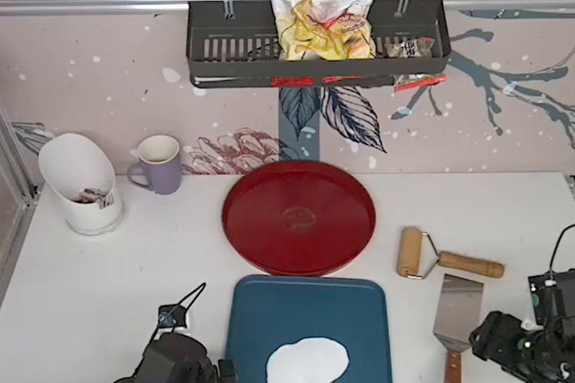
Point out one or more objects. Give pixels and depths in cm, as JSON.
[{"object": "purple mug", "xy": [158, 167], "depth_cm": 116.4}, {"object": "white cutlery holder", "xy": [79, 168], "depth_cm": 109.9}]
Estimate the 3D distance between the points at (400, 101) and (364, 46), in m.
0.294
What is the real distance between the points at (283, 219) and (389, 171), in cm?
26.4
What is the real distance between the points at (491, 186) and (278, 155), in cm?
45.3
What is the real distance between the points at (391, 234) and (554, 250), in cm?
48.7
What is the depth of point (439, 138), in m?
1.226
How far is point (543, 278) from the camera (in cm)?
66.0
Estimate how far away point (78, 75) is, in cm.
109.8
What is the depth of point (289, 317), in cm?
102.3
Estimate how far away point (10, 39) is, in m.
1.032
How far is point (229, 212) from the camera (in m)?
1.192
